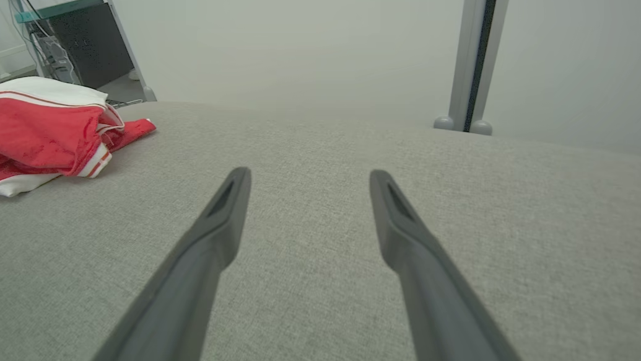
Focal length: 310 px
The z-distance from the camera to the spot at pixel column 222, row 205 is 9.0 cm.
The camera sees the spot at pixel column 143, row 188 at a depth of 30.9 cm.
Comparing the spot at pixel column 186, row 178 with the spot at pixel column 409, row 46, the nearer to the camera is the spot at pixel column 186, row 178.
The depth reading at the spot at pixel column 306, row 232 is 23.8 cm.
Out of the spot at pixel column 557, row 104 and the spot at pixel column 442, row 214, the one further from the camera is the spot at pixel column 557, row 104.
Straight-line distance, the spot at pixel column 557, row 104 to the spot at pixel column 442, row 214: 46.4 cm.
